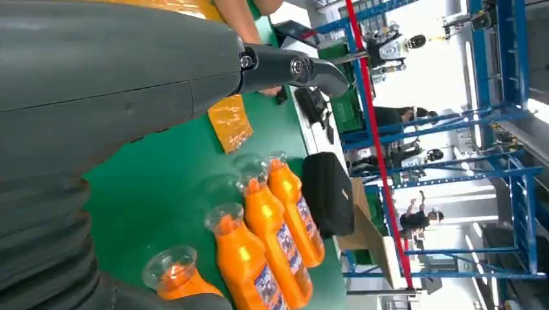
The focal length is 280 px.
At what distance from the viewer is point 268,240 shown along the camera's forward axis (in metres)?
0.524

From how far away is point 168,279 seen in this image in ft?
1.039

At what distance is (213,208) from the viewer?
0.464m

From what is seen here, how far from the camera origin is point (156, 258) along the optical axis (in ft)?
1.112

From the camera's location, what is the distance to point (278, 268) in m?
0.533

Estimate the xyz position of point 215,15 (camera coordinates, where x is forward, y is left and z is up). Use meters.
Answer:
(0.595, 0.135, 0.305)

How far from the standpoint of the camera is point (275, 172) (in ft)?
2.062

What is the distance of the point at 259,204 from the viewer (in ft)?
1.716

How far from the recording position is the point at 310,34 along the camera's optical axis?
98.5 cm

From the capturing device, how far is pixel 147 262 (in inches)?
13.23
